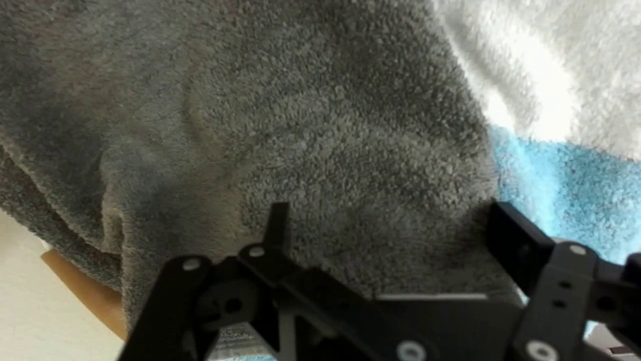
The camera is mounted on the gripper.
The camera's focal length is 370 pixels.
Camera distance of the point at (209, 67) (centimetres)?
It's 20.6 centimetres away.

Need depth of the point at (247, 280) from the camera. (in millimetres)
About 112 millimetres.

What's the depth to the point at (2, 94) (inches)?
Roughly 8.0 inches from the viewpoint.

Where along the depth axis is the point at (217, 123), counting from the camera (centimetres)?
20.2 centimetres.

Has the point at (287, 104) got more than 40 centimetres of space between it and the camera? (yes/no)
No

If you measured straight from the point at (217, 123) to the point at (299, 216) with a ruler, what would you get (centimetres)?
Best guess: 7.4 centimetres.

